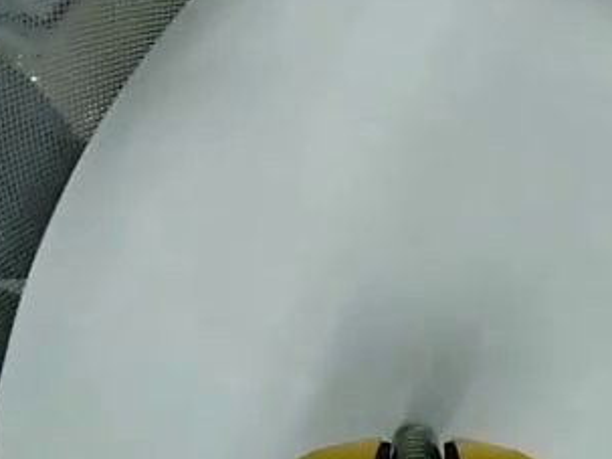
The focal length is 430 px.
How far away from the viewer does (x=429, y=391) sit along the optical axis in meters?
0.143

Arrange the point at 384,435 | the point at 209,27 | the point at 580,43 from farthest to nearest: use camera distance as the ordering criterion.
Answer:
the point at 209,27, the point at 580,43, the point at 384,435

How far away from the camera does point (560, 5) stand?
17.6 centimetres

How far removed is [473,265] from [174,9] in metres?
0.258

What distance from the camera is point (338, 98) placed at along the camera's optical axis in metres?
0.186

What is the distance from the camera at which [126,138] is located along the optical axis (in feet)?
0.697

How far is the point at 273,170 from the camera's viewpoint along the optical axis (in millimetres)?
183

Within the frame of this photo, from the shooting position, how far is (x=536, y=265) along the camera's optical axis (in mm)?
145

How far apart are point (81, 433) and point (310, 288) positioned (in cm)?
14.0

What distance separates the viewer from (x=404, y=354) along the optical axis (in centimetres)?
14.9

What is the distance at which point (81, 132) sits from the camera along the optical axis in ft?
0.954

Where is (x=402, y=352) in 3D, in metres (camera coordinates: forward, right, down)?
(0.150, 0.035, 0.045)

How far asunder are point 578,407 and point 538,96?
13.5 centimetres

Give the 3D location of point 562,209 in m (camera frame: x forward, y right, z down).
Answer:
(0.149, 0.101, -0.009)

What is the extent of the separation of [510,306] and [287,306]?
85 mm

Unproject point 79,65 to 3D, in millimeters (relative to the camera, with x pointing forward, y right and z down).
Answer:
(263, -169, -116)

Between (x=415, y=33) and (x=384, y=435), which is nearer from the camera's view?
(x=384, y=435)

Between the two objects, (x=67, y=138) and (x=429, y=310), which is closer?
(x=429, y=310)

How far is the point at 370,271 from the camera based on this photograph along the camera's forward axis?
0.528ft

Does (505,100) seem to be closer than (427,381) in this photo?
No

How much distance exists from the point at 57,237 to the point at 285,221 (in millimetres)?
135

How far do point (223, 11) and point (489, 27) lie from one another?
5.79 inches

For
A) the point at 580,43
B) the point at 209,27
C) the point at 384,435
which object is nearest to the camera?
the point at 384,435
